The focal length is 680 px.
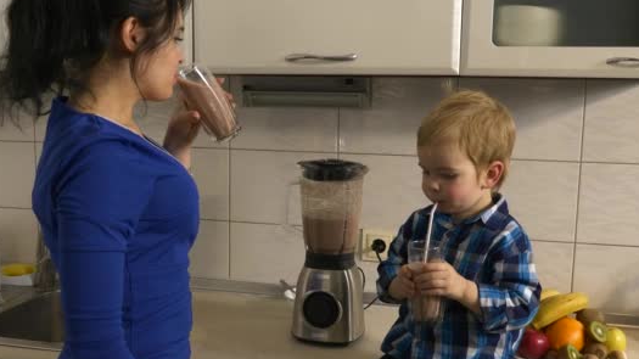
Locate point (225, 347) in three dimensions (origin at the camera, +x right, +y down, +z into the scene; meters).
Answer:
(-0.20, 0.36, 1.45)

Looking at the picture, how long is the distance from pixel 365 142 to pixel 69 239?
1.05 metres

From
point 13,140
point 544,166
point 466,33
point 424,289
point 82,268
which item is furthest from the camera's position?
point 13,140

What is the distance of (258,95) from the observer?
172 centimetres

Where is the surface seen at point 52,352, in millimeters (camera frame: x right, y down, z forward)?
(-549, 356, 1376)

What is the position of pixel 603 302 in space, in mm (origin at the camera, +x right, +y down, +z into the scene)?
(690, 299, 1657)

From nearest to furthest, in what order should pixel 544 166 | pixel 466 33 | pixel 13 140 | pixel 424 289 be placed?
pixel 424 289 → pixel 466 33 → pixel 544 166 → pixel 13 140

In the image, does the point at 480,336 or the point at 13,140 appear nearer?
the point at 480,336

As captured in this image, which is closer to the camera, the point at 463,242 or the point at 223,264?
the point at 463,242

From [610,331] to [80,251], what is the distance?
1.13m

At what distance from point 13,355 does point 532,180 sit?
122 centimetres

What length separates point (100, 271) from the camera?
0.78 meters

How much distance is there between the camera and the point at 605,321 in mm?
1634

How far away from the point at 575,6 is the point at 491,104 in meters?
0.33

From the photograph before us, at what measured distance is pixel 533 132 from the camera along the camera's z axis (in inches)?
64.2

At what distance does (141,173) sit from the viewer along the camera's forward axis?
83 cm

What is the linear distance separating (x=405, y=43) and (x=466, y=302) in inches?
20.3

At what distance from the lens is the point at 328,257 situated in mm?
1439

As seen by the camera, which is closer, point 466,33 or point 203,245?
point 466,33

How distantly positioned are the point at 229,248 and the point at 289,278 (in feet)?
0.60

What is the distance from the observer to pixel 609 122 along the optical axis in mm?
1595

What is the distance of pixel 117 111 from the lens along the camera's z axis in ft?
2.90

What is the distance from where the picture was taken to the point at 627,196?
1.61 m
